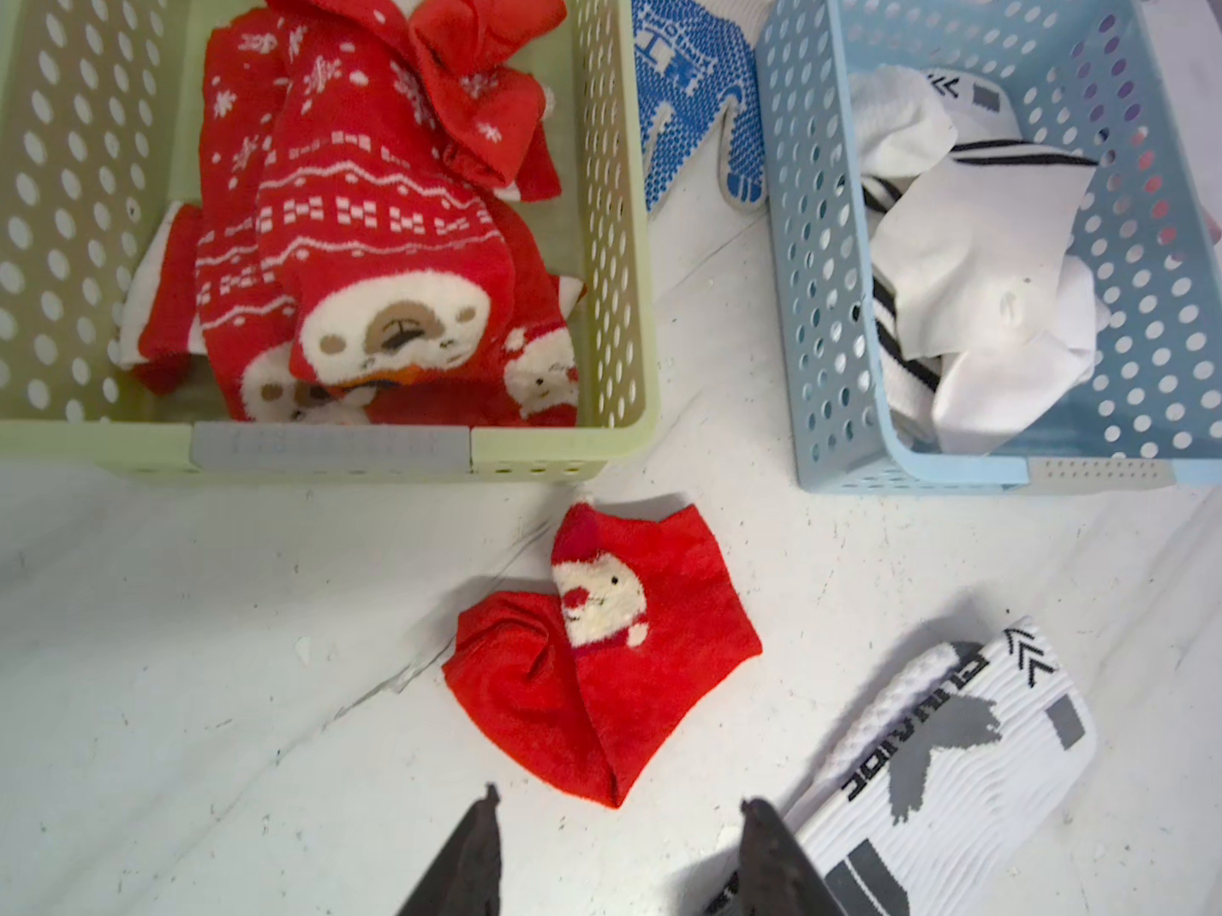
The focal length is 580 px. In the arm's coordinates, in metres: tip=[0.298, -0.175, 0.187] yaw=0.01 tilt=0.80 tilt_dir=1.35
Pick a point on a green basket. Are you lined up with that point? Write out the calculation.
Green basket: at (91, 98)
Where the gripper would land if it went straight down: (547, 755)
Error right in the image ≈ -0.180 m
Error up in the image ≈ 0.221 m
Image right, in the arm's axes = (cos(yaw), sin(yaw)) = (cos(0.01), sin(0.01)) = (1.000, 0.010)
Image up, in the arm's axes = (-sin(yaw), cos(yaw)) = (-0.010, 1.000)
Move = error right · image right + error up · image up = -0.180 · (1.000, 0.010) + 0.221 · (-0.010, 1.000) = (-0.182, 0.219) m
Target = tip + move = (0.298, -0.175) + (-0.182, 0.219) = (0.116, 0.044) m
Distance to move = √((-0.182)² + 0.219²) = 0.285 m
Lined up (within 0.02 m)? 0.285 ≥ 0.02, so no
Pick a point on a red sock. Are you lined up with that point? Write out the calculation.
Red sock: at (656, 622)
Where the gripper would land if it went straight down: (547, 755)
Error right in the image ≈ 0.046 m
Error up in the image ≈ 0.050 m
Image right, in the arm's axes = (cos(yaw), sin(yaw)) = (cos(0.01), sin(0.01)) = (1.000, 0.010)
Image up, in the arm's axes = (-sin(yaw), cos(yaw)) = (-0.010, 1.000)
Move = error right · image right + error up · image up = 0.046 · (1.000, 0.010) + 0.050 · (-0.010, 1.000) = (0.045, 0.050) m
Target = tip + move = (0.298, -0.175) + (0.045, 0.050) = (0.343, -0.125) m
Distance to move = √(0.045² + 0.050²) = 0.067 m
Lined up (within 0.02 m)? 0.067 ≥ 0.02, so no
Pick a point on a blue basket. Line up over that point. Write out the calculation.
Blue basket: at (1159, 425)
Where the gripper would land if it went straight down: (547, 755)
Error right in the image ≈ 0.322 m
Error up in the image ≈ 0.150 m
Image right, in the arm's axes = (cos(yaw), sin(yaw)) = (cos(0.01), sin(0.01)) = (1.000, 0.010)
Image up, in the arm's axes = (-sin(yaw), cos(yaw)) = (-0.010, 1.000)
Move = error right · image right + error up · image up = 0.322 · (1.000, 0.010) + 0.150 · (-0.010, 1.000) = (0.321, 0.153) m
Target = tip + move = (0.298, -0.175) + (0.321, 0.153) = (0.619, -0.022) m
Distance to move = √(0.321² + 0.153²) = 0.356 m
Lined up before moving (within 0.02 m)? 0.356 ≥ 0.02, so no
